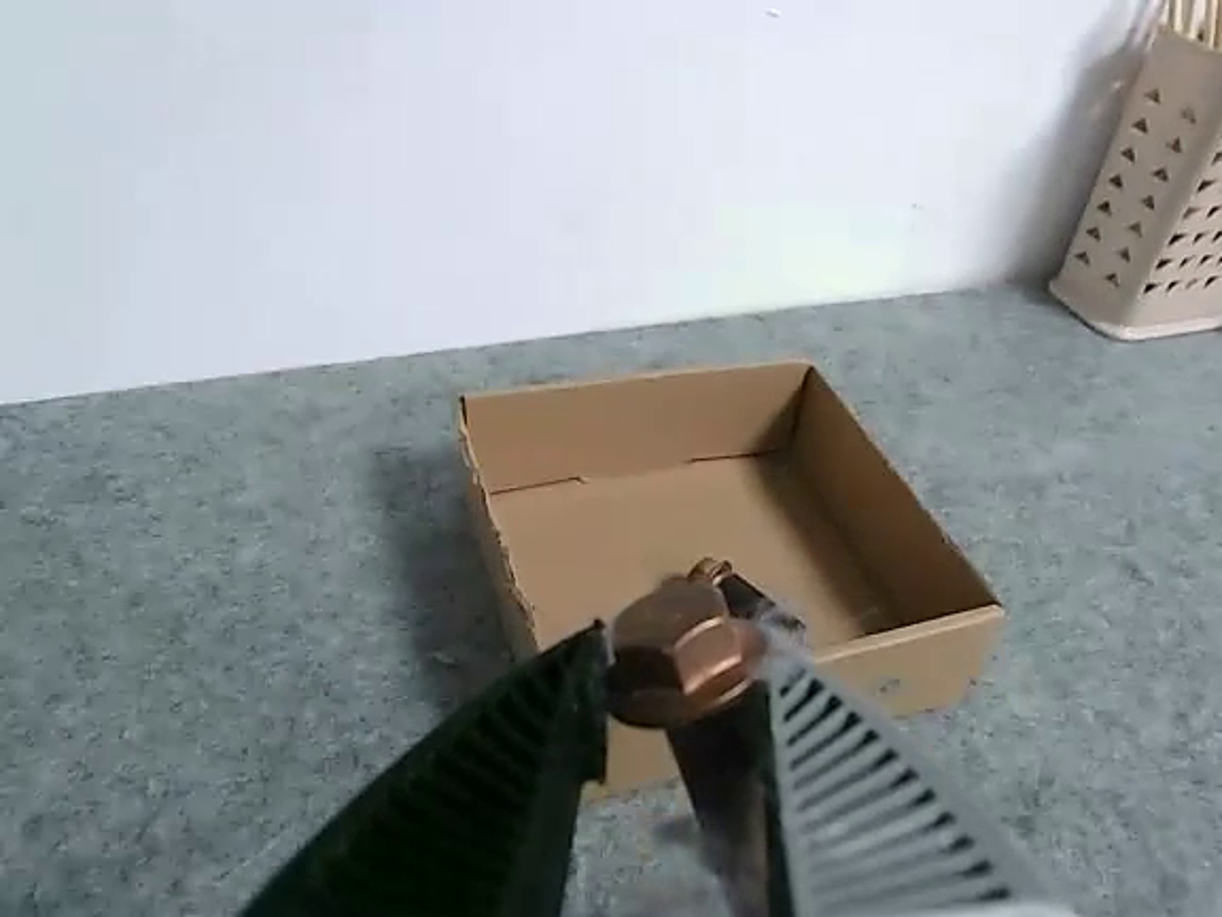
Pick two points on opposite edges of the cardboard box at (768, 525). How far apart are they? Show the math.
Real size ≈ 17.7 cm
Endpoints: (468, 479), (961, 555)
Size in the image = √((961 - 468)² + (555 - 479)²) = 499 px
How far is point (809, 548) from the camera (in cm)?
39.7
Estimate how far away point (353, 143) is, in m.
0.388
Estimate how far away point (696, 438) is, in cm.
41.5
